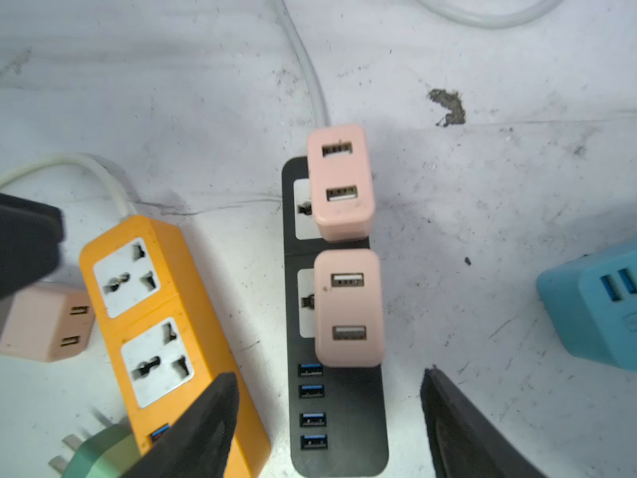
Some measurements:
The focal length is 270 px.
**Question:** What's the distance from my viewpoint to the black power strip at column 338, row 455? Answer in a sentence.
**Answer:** The camera is 0.135 metres from the black power strip at column 338, row 455.

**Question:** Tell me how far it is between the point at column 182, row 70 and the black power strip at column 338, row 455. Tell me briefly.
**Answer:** Roughly 0.272 metres.

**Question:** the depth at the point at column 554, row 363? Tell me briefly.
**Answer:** Somewhere near 0.156 metres.

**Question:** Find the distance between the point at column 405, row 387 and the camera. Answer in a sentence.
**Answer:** That's 0.164 metres.

